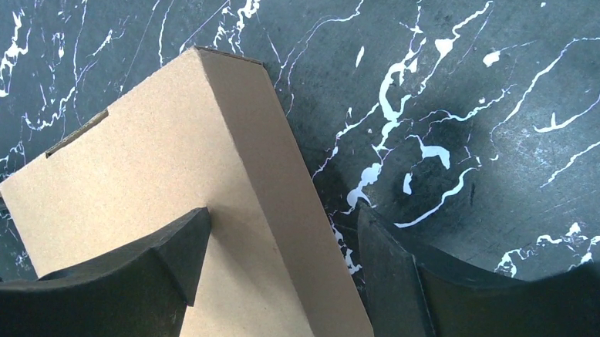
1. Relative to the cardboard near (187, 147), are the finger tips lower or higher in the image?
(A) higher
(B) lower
(B)
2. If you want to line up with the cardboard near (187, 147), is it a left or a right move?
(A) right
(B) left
(B)
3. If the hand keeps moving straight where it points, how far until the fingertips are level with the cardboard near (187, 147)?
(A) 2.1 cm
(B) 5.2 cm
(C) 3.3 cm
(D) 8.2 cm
(A)
